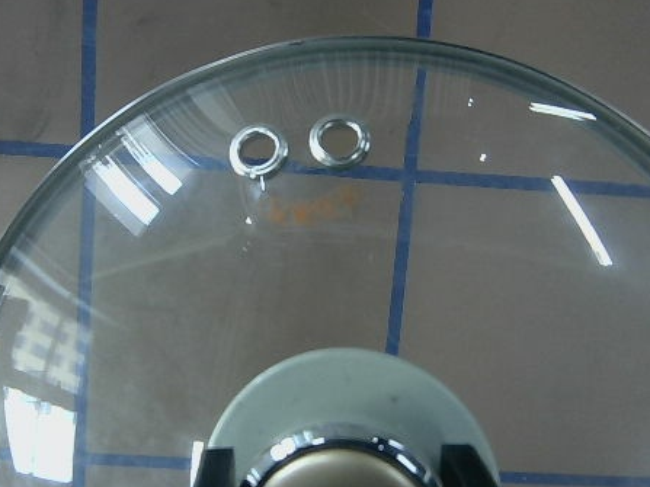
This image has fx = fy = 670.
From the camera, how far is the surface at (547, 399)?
53.4 centimeters
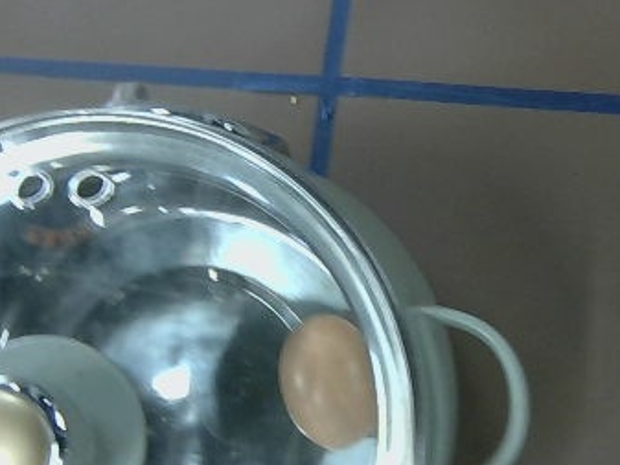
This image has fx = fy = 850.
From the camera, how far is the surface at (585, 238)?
40.1 centimeters
